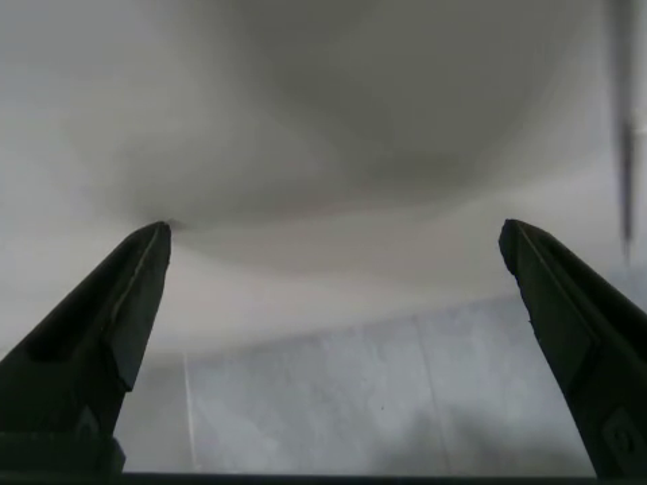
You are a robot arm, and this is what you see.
### What's the z-distance of the surface at 518,384 from the camera in cm? Reply in plain English.
Estimated at 59.5 centimeters.

### Which one is more distant from the lens: the surface at 512,381 or the surface at 291,415? Reply in plain English.
The farther one is the surface at 291,415.

### Can you estimate how far the surface at 512,381 is from the surface at 291,415 in cm? Reply in plain English.
approx 38.8 centimeters

### What distance separates the surface at 352,430 from the camera in cm? Reply in plain English.
Roughly 72.4 centimeters from the viewpoint.

### Can you tell if the surface at 471,383 is more than 96 centimeters away from the camera?
nope

### How far back from the lens is the surface at 526,372 in cm? Reply in plain English.
About 59.2 centimeters from the camera.

